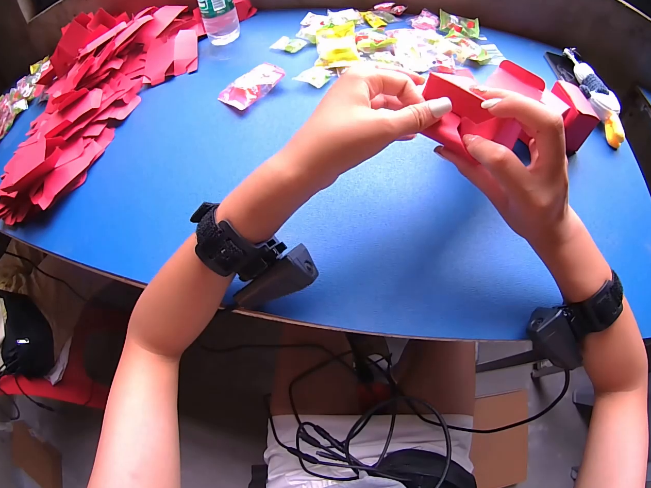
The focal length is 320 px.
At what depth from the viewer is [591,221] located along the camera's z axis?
0.288 meters

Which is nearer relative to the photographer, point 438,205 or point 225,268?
point 225,268

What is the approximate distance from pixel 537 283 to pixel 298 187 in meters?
0.251

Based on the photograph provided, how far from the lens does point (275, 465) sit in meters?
0.472

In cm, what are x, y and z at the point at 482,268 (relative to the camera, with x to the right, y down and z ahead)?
(15.0, 2.6, 28.1)

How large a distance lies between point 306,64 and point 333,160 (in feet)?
1.082

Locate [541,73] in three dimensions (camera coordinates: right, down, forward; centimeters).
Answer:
(38.5, -29.9, 41.0)

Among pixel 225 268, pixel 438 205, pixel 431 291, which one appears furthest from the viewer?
pixel 438 205

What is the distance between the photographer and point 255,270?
0.241m

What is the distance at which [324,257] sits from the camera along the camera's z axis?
29.6 cm

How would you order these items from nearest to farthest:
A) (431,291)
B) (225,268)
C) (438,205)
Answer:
(225,268), (431,291), (438,205)

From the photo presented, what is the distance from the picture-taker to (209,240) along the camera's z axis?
208 millimetres

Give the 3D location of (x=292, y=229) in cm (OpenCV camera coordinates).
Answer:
(-3.2, -1.4, 31.0)

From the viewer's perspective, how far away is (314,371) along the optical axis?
0.528m

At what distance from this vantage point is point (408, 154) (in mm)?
341

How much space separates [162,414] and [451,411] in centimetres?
46.9

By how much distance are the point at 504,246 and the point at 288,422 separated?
444 mm

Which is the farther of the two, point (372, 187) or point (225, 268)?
point (372, 187)

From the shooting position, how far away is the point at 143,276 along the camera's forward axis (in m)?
0.301

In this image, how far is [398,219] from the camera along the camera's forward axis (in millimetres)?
309

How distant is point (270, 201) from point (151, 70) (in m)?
0.460

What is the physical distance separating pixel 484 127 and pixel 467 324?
0.170 metres
